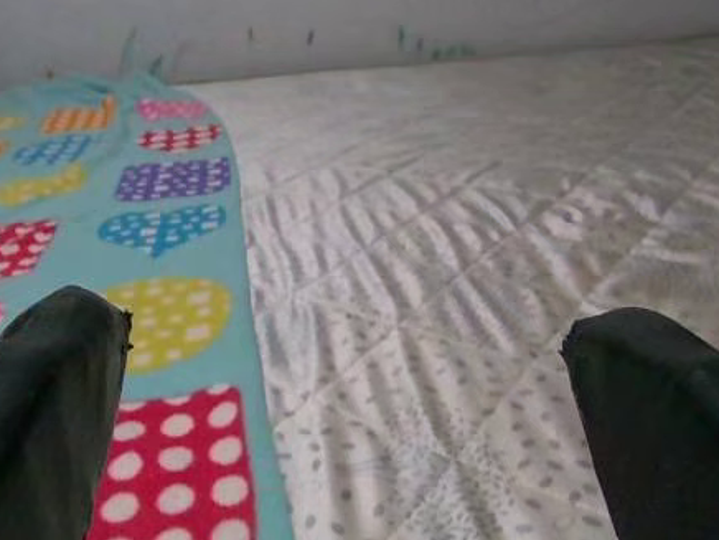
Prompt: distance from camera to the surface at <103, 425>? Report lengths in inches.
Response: Somewhere near 4 in.

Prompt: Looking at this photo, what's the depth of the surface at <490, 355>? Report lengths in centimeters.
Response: Close to 44 cm.

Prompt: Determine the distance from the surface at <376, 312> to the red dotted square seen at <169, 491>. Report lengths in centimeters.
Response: About 21 cm apart.

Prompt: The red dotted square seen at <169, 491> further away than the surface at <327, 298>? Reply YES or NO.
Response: NO

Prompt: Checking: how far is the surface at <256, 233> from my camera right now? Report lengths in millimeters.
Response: Close to 629 mm.

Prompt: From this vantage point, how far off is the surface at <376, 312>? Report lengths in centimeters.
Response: Maybe 49 cm.

